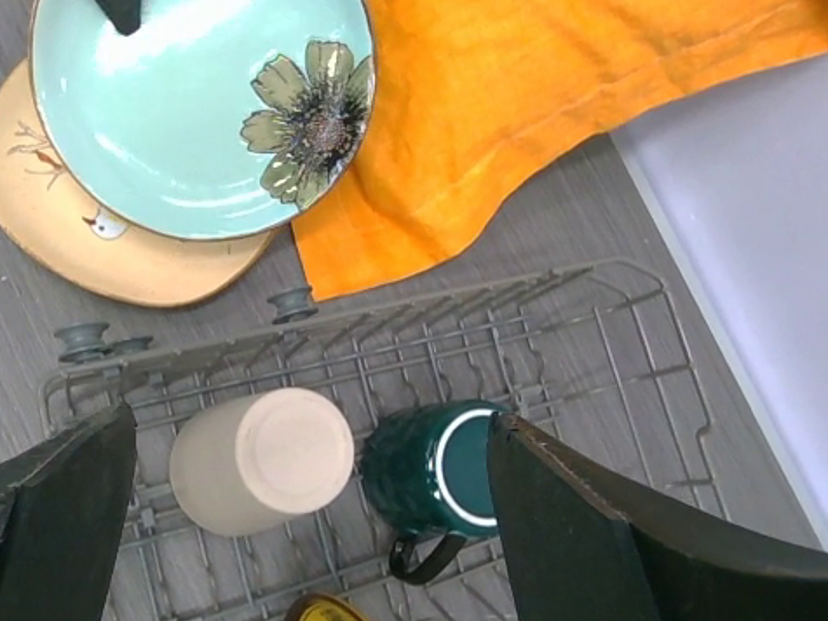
Estimate the cup at (x=258, y=459)'s real width, not how big it looks in the image.
It's about 63 mm across.

between the cup at (x=258, y=459) and the dark teal mug which is further from camera
The dark teal mug is further away.

How long would a straight line from the dark teal mug at (x=426, y=480) to the plate at (x=211, y=122) be?
249 mm or so.

